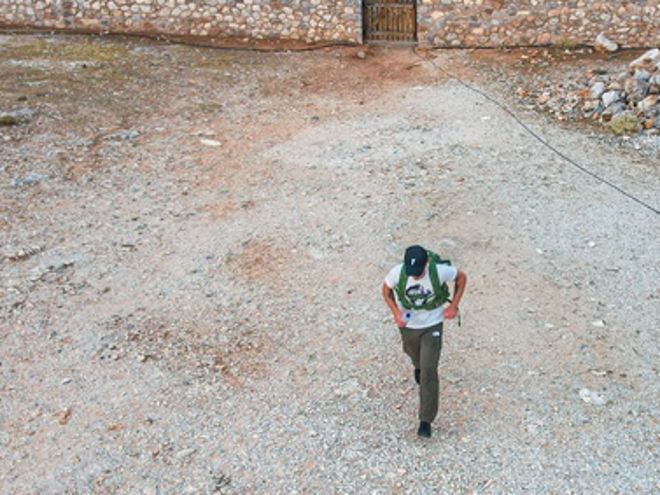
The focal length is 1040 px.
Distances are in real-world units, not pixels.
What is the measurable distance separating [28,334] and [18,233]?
2.52 metres

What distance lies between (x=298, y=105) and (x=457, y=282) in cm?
946

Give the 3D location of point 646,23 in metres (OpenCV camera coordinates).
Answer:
(5.89, -4.17, 18.87)

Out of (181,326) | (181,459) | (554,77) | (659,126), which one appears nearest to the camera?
(181,459)

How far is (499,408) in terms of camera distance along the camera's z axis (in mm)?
8328

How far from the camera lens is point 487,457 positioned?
7.72 meters

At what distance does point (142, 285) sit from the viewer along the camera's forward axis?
10.8m

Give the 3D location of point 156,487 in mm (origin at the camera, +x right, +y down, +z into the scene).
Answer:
(-1239, 1739, 7644)

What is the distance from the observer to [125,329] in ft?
32.5

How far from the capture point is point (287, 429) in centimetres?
823

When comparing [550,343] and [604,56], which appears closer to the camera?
[550,343]

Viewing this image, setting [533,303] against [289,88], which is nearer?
[533,303]

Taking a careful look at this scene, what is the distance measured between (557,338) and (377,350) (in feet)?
5.49

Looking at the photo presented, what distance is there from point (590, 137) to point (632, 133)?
61 centimetres

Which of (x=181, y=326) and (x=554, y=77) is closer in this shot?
(x=181, y=326)

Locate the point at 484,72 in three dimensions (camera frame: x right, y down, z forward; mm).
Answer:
(2739, -3095, 18231)

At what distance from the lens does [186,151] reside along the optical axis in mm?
14679

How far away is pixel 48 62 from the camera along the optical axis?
1892 cm

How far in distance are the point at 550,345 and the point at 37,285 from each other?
17.0 feet

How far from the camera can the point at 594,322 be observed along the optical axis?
967 centimetres

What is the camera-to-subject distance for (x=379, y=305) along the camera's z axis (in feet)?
33.2

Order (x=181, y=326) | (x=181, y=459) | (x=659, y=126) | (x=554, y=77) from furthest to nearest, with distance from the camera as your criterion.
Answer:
(x=554, y=77) > (x=659, y=126) > (x=181, y=326) > (x=181, y=459)

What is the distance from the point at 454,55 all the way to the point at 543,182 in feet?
21.7
